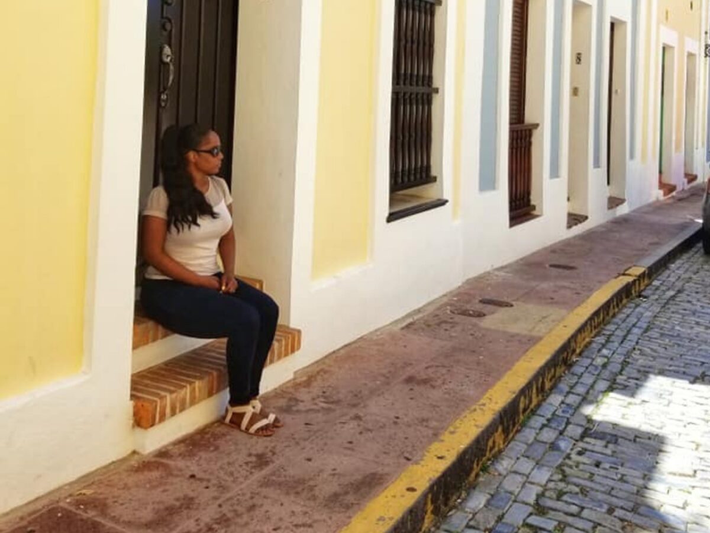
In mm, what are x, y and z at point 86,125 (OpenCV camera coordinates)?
(-1128, -591, 3822)

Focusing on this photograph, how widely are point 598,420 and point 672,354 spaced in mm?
1825

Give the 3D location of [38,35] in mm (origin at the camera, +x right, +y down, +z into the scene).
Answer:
(-1227, -894, 3527)

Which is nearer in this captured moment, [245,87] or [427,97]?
[245,87]

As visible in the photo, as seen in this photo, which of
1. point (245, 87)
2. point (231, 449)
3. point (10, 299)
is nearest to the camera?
point (10, 299)

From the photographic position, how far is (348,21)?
599 centimetres

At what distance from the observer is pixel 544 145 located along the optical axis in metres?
10.8

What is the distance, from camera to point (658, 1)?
54.1 feet

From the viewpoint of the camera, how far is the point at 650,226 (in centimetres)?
1362

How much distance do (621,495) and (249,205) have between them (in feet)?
8.77

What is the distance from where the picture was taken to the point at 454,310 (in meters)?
7.38

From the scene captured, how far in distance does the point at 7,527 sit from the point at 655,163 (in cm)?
1580

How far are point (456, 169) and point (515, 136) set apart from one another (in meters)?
2.35

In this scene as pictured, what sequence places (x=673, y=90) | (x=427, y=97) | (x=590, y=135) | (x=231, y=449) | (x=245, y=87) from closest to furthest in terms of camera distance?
(x=231, y=449) < (x=245, y=87) < (x=427, y=97) < (x=590, y=135) < (x=673, y=90)

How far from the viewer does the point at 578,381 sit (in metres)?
6.31

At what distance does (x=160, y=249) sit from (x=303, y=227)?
128 cm

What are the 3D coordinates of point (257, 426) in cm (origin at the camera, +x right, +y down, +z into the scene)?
(-49, 80, 453)

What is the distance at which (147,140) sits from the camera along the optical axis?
5.14 m

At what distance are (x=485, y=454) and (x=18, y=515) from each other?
2.35m

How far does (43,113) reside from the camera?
3588 mm

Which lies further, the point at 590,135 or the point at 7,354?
the point at 590,135

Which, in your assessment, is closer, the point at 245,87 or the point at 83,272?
the point at 83,272

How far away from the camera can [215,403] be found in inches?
183
